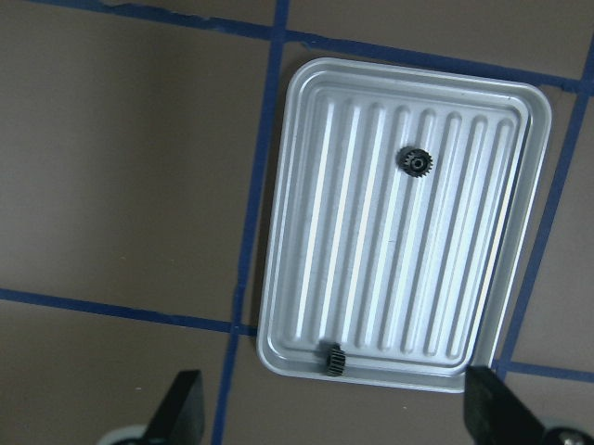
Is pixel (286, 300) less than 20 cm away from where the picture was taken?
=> Nope.
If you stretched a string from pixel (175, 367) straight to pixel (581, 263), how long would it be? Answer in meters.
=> 0.360
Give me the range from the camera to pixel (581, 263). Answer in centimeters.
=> 36.2
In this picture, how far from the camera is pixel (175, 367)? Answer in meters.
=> 0.382
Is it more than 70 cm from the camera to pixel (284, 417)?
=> Nope.
